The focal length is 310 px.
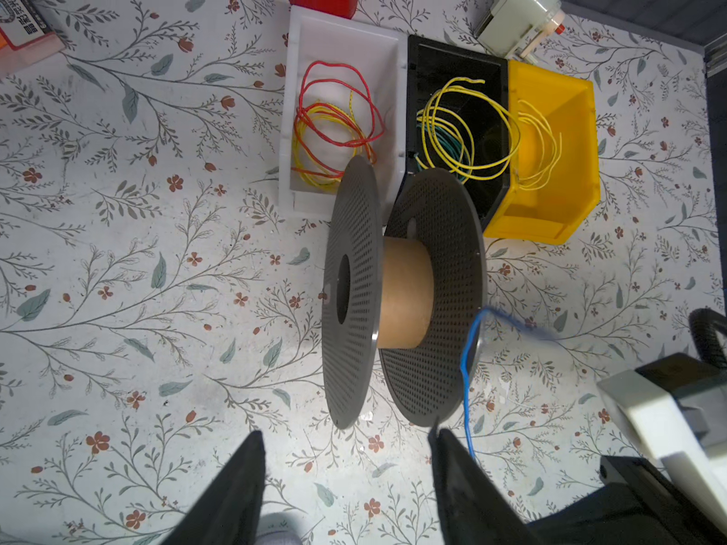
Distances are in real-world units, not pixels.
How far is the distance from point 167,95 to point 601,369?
640 millimetres

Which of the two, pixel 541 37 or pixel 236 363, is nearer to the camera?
pixel 236 363

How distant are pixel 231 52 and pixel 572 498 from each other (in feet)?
2.21

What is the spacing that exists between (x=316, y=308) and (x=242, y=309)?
3.17 inches

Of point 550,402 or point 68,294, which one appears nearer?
point 68,294

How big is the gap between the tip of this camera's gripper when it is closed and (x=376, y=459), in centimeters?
29.6

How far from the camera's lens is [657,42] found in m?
0.54

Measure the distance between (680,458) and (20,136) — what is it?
21.66 inches

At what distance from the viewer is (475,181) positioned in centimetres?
37.8

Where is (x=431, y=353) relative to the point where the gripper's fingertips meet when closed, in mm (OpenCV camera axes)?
(54, 3, 129)

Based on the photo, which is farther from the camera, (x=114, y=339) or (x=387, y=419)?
(x=387, y=419)

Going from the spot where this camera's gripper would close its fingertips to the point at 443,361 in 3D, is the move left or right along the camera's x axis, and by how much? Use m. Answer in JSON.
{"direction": "right", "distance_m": 0.059}

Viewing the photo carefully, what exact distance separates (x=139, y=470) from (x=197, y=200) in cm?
25.9

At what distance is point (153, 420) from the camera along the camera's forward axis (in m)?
0.29

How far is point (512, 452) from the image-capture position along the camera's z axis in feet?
1.30

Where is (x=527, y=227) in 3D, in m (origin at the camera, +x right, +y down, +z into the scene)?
(0.201, -0.052, 0.389)

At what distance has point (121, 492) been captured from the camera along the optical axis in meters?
0.28

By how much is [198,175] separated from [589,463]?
0.60m

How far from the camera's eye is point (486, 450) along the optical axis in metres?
0.39

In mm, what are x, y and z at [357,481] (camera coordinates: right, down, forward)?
(-8, 218, 342)

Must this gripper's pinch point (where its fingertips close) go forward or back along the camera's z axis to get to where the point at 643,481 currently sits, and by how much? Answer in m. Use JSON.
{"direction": "forward", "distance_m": 0.107}

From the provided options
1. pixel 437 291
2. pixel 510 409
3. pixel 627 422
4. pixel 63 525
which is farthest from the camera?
pixel 510 409

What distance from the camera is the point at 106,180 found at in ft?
0.99

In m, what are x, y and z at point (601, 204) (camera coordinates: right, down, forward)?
(0.354, -0.095, 0.476)

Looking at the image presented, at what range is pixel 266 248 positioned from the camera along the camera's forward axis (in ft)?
1.11

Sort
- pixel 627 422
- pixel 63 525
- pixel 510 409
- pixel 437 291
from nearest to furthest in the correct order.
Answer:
pixel 627 422 < pixel 437 291 < pixel 63 525 < pixel 510 409

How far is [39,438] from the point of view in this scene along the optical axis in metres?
0.27
